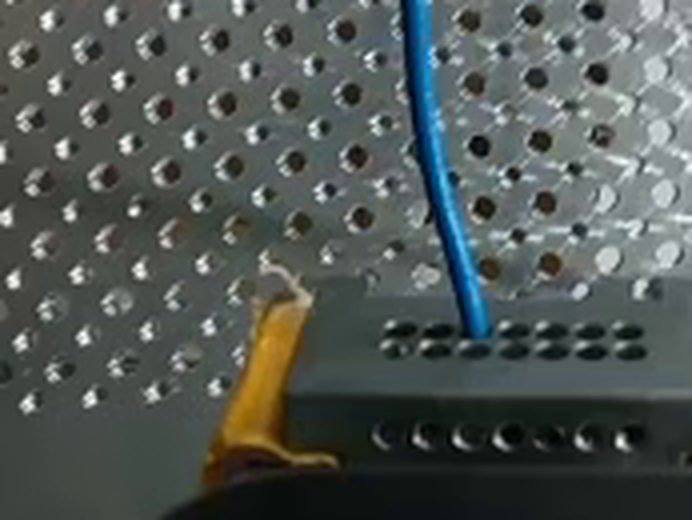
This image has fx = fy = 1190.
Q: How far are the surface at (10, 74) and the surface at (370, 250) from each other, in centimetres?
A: 12.6
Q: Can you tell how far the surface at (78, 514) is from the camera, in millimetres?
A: 408
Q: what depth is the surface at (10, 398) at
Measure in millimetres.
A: 408
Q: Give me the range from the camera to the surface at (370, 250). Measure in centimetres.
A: 39.2
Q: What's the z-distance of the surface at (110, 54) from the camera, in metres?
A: 0.396
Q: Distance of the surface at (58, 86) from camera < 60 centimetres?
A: Yep.
